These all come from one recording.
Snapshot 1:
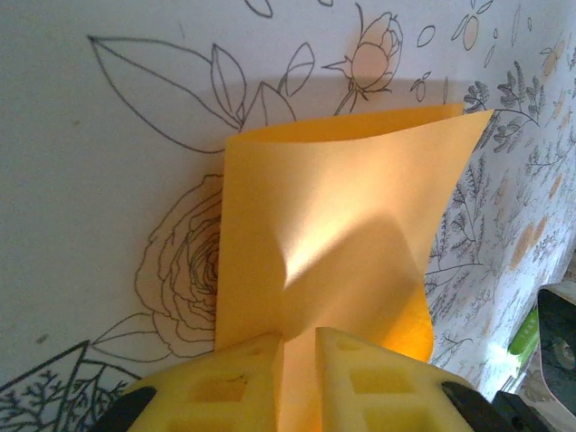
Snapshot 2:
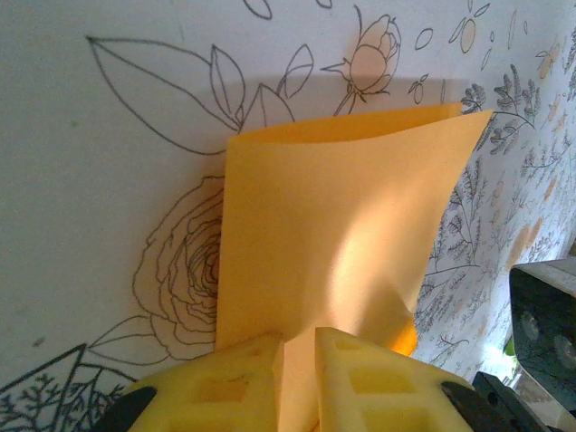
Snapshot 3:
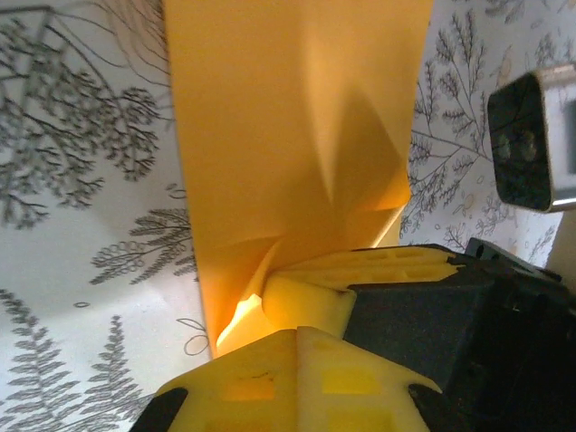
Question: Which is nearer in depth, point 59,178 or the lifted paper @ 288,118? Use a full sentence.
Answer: Depth-wise, of point 59,178 and the lifted paper @ 288,118, the nearer is point 59,178.

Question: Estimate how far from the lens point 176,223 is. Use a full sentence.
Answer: The distance between the camera and point 176,223 comes out to 103 millimetres.

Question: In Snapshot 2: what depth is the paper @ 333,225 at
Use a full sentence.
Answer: The camera sees the paper @ 333,225 at a depth of 87 millimetres.

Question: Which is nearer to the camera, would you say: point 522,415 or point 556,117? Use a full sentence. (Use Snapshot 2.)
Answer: Point 522,415 and point 556,117 differ in depth, and the closer of them is point 522,415.

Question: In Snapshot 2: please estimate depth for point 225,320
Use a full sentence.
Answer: The camera is separated from point 225,320 by 77 millimetres.

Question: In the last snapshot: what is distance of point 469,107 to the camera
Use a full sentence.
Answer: From where the picture was taken, point 469,107 is about 168 millimetres away.

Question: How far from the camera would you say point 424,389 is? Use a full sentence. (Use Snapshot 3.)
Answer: From the lens, point 424,389 is about 61 millimetres away.

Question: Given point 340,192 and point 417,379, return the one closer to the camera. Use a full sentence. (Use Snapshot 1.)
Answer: Of point 417,379 and point 340,192, the one nearer the lens is point 417,379.

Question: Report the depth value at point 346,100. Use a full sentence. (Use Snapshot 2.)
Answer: The estimated depth of point 346,100 from the camera is 80 millimetres.

